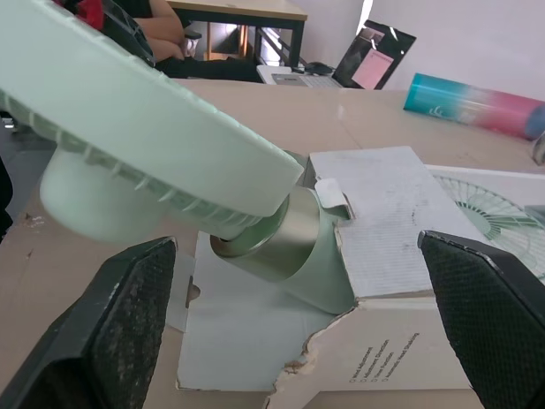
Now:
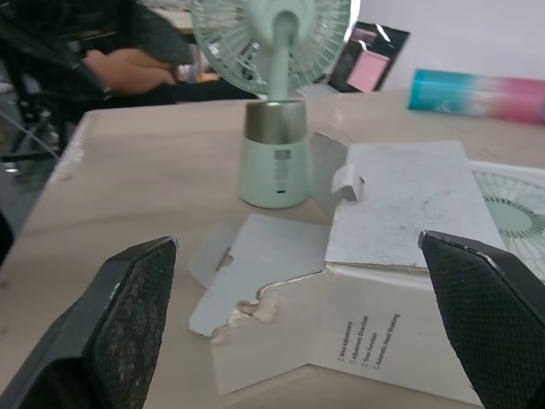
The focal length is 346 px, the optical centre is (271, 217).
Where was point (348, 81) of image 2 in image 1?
[353, 78]
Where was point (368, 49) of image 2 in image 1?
[376, 48]
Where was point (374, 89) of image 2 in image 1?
[375, 88]
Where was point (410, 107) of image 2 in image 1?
[405, 108]
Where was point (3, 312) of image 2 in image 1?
[33, 241]
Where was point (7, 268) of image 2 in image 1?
[33, 206]
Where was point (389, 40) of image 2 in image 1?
[395, 42]
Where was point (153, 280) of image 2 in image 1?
on the gripper
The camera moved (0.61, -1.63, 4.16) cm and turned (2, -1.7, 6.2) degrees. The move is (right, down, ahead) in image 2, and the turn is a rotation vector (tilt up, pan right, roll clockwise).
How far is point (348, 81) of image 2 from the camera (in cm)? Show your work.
Match in image 1: (353, 78)
Lens distortion: small
With the camera's turn undone = (353, 78) rotated by (-2, 1.7, -6.2) degrees = (348, 82)
Shift in y = 82 - 81 = 1 px, too small to triangulate
Estimated depth ≈ 94.2 cm
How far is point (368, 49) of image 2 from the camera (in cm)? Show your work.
Match in image 1: (376, 48)
Lens distortion: small
With the camera's turn undone = (376, 48) rotated by (-2, 1.7, -6.2) degrees = (367, 51)
Shift in y = 51 - 49 = 2 px, too small to triangulate
Estimated depth ≈ 88.6 cm
